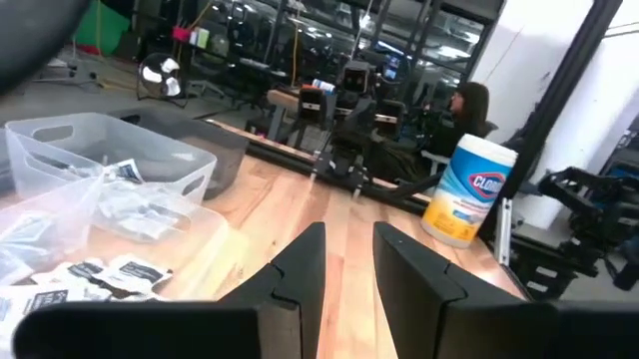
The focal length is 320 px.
How long is the blue-yellow label near <473, 178> at its longest point?
=> Roughly 0.163 metres.
camera to the blue-yellow label near <473, 178> distance pls
=> Roughly 0.605 metres.
